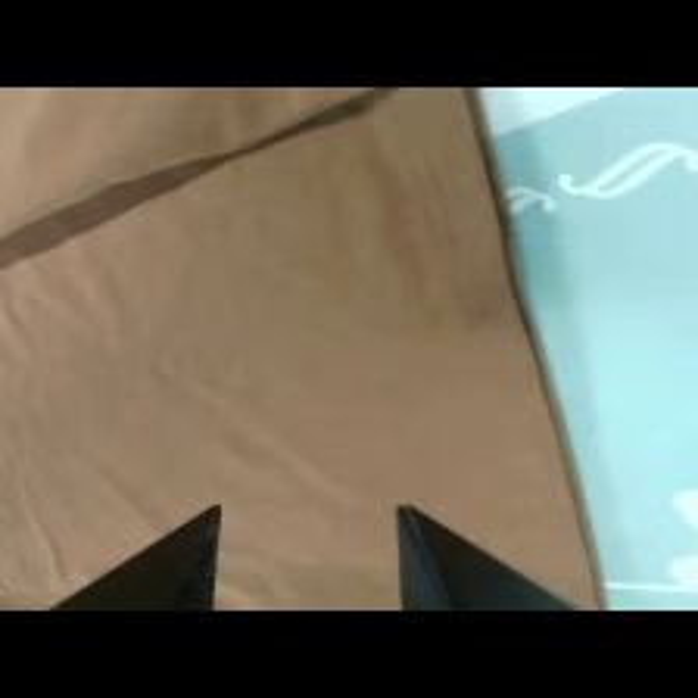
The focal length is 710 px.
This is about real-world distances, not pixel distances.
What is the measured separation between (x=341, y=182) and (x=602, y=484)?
0.417ft

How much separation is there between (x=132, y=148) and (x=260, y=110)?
6.7 centimetres

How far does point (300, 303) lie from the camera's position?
0.865 feet

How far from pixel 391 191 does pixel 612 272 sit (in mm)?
72

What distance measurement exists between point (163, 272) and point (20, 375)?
0.136 metres

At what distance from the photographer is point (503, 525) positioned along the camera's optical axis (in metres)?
0.245

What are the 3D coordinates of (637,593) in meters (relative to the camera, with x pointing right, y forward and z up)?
(0.105, 0.225, -0.065)

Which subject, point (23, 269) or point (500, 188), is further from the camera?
point (23, 269)

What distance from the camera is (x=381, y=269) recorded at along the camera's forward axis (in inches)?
9.42

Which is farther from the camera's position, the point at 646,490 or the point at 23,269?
the point at 23,269

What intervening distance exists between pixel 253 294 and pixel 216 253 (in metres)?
0.022

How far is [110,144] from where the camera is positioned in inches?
11.48

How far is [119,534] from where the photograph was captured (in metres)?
0.383

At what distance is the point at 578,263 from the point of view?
0.662ft

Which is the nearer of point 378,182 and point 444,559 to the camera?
point 444,559

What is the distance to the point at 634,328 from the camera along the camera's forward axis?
0.652 feet

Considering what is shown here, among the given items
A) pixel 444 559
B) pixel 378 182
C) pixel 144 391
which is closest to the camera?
pixel 444 559

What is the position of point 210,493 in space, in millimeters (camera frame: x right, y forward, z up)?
(-43, 330, -49)

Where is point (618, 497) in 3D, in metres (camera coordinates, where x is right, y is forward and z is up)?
(0.096, 0.218, -0.033)

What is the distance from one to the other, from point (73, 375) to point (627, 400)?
0.857 ft

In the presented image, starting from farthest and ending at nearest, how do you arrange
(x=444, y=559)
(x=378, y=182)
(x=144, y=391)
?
(x=144, y=391), (x=378, y=182), (x=444, y=559)

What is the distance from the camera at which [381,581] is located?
0.286 metres

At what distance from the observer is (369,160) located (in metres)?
0.228
